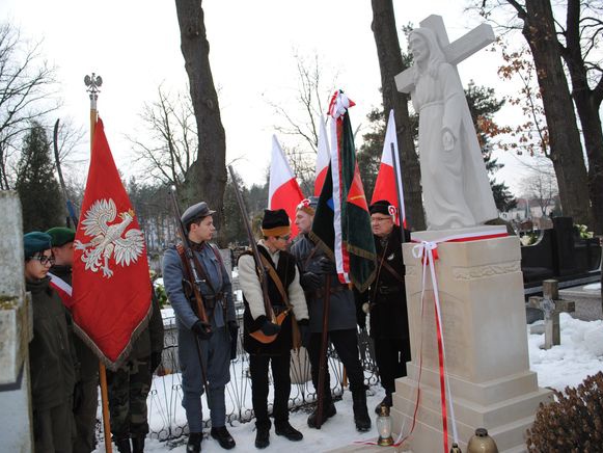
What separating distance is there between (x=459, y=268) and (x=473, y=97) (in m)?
23.6

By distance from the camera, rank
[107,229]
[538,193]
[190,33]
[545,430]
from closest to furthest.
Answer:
[545,430] < [107,229] < [190,33] < [538,193]

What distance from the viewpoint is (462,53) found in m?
3.96

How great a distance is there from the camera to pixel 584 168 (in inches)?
486

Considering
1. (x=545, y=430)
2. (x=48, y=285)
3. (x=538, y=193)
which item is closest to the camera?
(x=545, y=430)

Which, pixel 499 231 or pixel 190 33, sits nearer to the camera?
pixel 499 231

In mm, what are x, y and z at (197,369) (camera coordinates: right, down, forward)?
(-875, 1203, 3956)

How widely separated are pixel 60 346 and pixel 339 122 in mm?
2787

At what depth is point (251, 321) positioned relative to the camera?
397cm

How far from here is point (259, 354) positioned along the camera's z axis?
4009 millimetres

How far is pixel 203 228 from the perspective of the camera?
13.4ft

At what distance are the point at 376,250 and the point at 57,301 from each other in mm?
2639

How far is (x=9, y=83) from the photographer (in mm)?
23925

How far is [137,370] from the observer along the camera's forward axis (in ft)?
12.4

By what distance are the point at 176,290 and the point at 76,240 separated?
87cm

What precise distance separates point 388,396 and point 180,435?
78.7 inches

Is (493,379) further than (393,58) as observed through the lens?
No

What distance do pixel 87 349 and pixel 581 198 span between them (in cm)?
1261

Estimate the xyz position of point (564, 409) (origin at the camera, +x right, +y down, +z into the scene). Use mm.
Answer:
(1222, 852, 2178)

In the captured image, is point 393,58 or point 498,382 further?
point 393,58

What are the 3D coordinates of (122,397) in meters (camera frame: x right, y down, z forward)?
(-1.41, 1.34, 3.70)

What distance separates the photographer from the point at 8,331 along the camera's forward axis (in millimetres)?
2032

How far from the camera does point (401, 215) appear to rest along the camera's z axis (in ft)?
14.0
